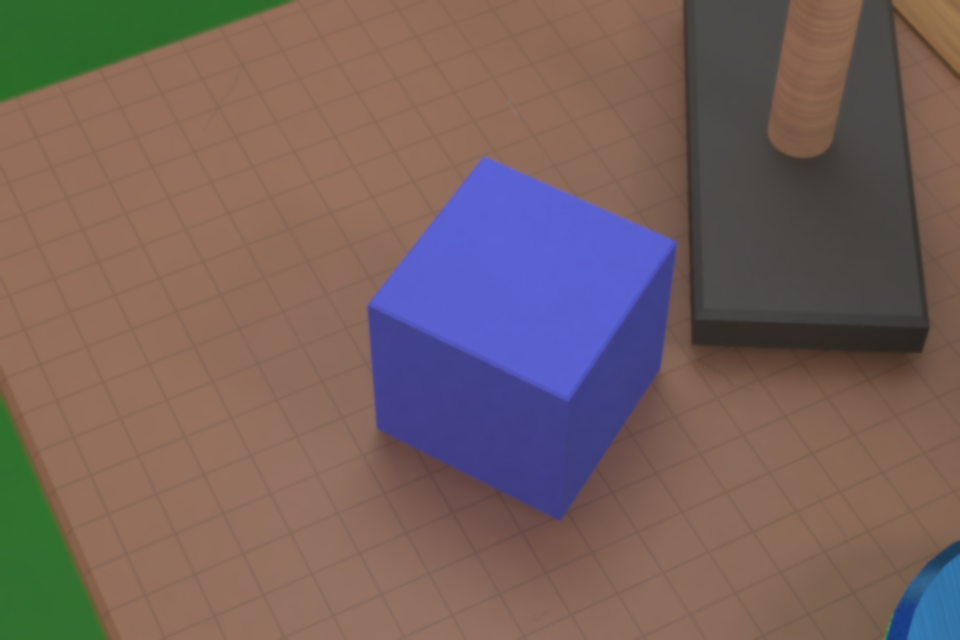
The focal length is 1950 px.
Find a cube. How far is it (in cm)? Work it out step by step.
Pixel: (520, 335)
Edges: (449, 464), (582, 200)
Apparent size = √((582 - 449)² + (464 - 200)²) = 296 px
True size ≈ 7.2 cm
Distance from the camera = focal length · true size / apparent size = 1950 · 7.2 / 296 = 47.4 cm
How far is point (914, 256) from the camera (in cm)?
49.7
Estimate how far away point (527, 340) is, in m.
0.437
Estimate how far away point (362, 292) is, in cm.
51.1
